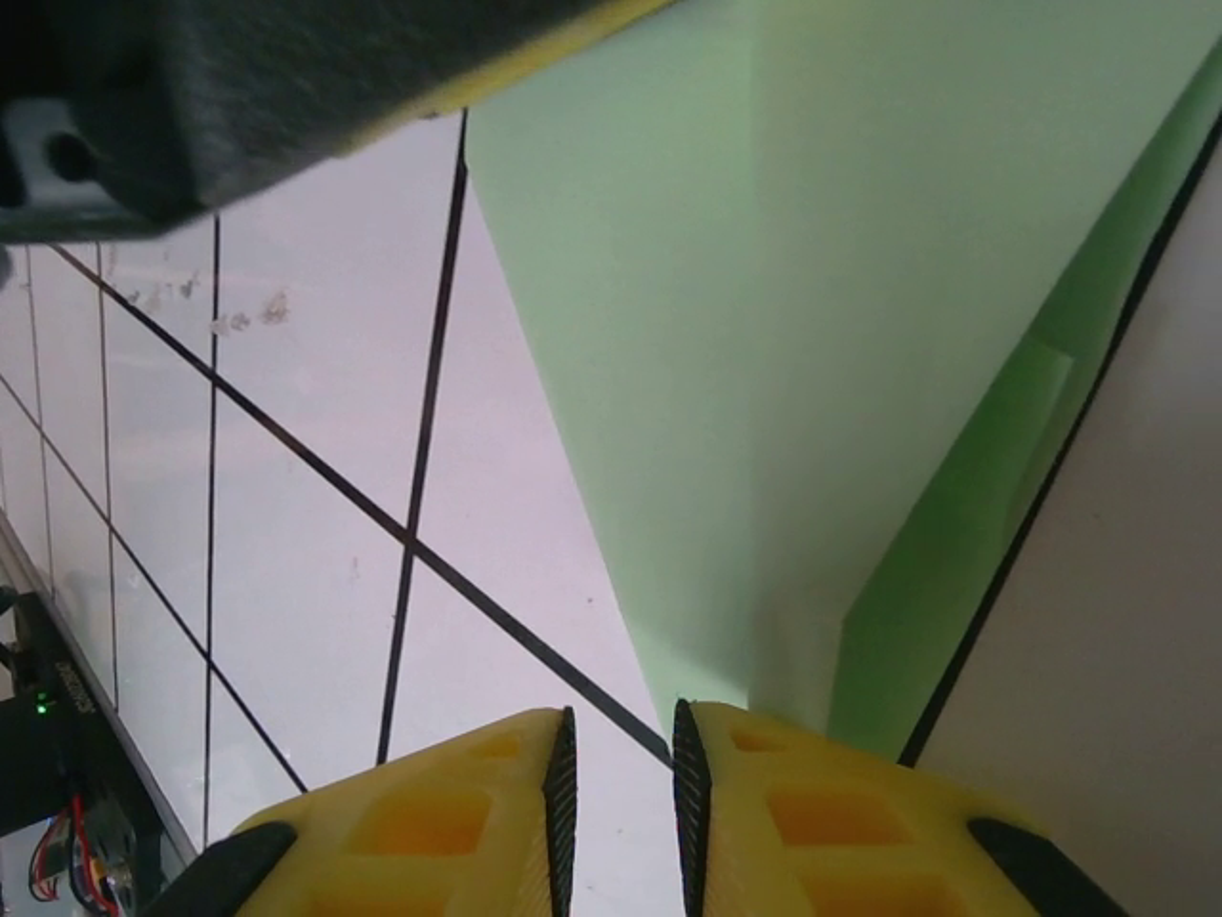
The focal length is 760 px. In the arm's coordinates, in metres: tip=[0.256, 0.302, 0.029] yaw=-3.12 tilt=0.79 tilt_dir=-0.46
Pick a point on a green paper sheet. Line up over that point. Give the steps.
Green paper sheet: pixel (787, 224)
Spot straight below the gripper: (720, 692)
Error right in the picture ≈ 0.011 m
Error up in the picture ≈ 0.063 m
Picture right, in the arm's axes = (cos(yaw), sin(yaw)) = (cos(-3.12), sin(-3.12)) = (-1.000, -0.022)
Picture up, in the arm's axes = (-sin(yaw), cos(yaw)) = (0.022, -1.000)
Move = error right × picture right + error up × picture up = 0.011 × (-1.000, -0.022) + 0.063 × (0.022, -1.000) = (-0.010, -0.063) m
New position = tip + move = (0.256, 0.302) + (-0.010, -0.063) = (0.246, 0.239) m
Length of the move = √((-0.010)² + (-0.063)²) = 0.064 m
Lined up already (within 0.02 m)? 0.064 ≥ 0.02, so no
